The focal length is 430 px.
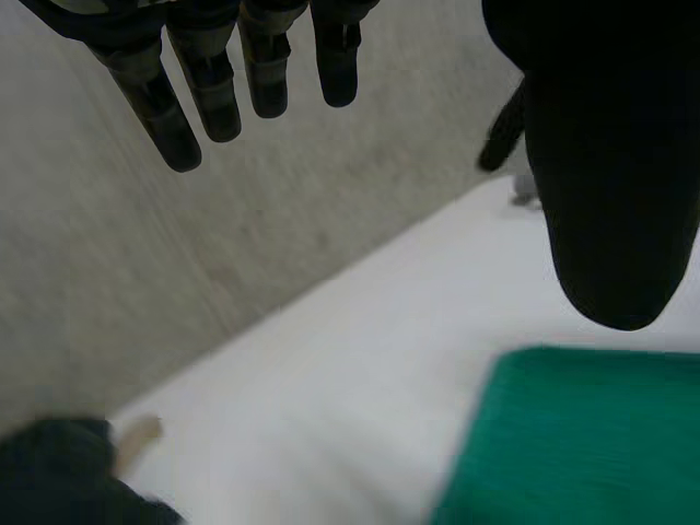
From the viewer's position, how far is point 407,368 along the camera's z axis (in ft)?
1.320

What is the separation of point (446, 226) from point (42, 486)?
649 mm

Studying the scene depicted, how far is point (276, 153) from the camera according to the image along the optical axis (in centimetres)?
71.9

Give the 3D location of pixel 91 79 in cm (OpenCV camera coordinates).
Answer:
(-35.7, -25.7, 58.4)

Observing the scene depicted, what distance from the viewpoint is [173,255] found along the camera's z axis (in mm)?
649

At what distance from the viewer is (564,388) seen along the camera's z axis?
0.279 metres

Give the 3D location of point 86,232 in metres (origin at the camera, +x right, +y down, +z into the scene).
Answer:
(-0.367, -0.047, 0.592)

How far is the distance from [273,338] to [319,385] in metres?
0.201

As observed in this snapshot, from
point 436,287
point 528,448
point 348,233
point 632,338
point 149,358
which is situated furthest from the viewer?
point 348,233

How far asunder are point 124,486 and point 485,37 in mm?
1020

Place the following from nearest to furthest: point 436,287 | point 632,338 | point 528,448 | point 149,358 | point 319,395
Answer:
1. point 528,448
2. point 632,338
3. point 319,395
4. point 436,287
5. point 149,358

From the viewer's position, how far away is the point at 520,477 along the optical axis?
237 millimetres

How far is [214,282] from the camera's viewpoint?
0.682 meters

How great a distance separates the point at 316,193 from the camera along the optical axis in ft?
2.493

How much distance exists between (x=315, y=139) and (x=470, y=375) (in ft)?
1.745

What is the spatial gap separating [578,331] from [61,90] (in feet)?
2.222

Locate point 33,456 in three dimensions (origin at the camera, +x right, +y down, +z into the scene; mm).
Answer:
(-266, 160, 357)

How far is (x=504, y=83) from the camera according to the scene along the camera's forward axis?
0.972 m

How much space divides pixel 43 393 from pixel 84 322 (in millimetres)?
106

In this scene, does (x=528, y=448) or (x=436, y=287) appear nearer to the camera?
(x=528, y=448)

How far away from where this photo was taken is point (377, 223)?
827 mm

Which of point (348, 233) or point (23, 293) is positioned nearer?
point (23, 293)

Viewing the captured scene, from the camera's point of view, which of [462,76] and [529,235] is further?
[462,76]
